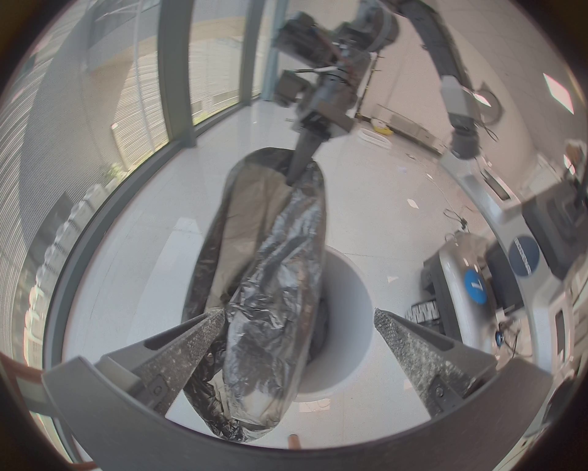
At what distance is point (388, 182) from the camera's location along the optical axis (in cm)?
104.3

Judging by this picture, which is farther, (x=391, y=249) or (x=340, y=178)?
(x=340, y=178)

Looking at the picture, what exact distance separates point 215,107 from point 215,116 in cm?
10.7

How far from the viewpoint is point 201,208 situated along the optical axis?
60.6 centimetres

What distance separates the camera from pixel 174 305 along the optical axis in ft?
1.190

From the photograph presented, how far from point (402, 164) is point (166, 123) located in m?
2.050

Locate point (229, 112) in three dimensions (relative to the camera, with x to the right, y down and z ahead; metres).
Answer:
(-0.711, -1.331, 1.395)

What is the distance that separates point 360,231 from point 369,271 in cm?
19.9

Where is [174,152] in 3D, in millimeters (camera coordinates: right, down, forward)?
(-754, -514, 780)

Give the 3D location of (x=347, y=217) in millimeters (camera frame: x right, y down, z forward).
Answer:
(245, -79, 721)

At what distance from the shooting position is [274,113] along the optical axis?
5.652ft

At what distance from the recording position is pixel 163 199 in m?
0.593

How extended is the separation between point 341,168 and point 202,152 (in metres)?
0.933

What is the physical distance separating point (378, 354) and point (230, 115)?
7.375 ft

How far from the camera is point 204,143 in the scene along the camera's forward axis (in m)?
0.975

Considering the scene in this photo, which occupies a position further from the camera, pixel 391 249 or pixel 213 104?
pixel 213 104

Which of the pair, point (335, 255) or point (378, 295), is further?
point (378, 295)

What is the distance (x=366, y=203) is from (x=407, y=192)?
52.5cm

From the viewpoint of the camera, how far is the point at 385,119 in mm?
2404

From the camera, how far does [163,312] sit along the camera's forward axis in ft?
1.114

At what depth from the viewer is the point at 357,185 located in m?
0.917

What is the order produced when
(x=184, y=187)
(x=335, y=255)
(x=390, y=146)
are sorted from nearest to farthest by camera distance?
(x=335, y=255) → (x=184, y=187) → (x=390, y=146)

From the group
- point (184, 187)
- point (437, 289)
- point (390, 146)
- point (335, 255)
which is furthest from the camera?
point (390, 146)
